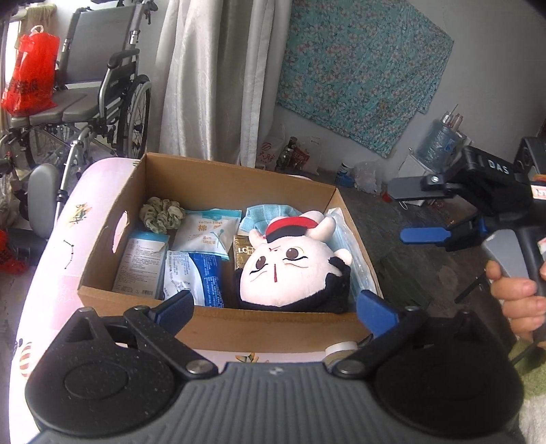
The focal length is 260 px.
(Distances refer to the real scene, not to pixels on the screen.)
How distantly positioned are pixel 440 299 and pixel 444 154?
1126 mm

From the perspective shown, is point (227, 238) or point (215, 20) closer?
point (227, 238)

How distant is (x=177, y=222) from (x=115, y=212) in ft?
0.426

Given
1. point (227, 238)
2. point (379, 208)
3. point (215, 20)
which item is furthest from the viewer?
point (379, 208)

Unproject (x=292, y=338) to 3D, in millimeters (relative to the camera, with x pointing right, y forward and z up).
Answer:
(23, 302, -135)

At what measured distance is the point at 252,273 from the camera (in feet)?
1.098

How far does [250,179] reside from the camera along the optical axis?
0.473 meters

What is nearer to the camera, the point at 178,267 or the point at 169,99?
the point at 178,267

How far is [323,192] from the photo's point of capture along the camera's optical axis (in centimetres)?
51.0

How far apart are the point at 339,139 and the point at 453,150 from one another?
39.40 inches

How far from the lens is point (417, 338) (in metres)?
0.074

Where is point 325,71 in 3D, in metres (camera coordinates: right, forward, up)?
(0.312, 1.294, 0.966)

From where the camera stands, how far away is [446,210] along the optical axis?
7.057 feet

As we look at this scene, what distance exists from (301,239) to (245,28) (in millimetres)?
733

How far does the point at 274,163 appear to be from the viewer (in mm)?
1558

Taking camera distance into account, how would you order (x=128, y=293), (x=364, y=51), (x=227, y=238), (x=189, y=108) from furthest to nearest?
(x=364, y=51)
(x=189, y=108)
(x=227, y=238)
(x=128, y=293)

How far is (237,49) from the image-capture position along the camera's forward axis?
681 millimetres

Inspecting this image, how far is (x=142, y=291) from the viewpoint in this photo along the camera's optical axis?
0.315 m

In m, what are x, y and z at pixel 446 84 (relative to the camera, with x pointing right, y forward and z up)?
(1.326, 1.373, 1.130)

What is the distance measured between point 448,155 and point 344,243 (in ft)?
6.097

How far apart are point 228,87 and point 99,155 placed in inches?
23.83

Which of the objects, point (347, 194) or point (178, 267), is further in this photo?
point (347, 194)

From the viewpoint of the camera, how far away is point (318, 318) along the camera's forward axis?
0.275 meters
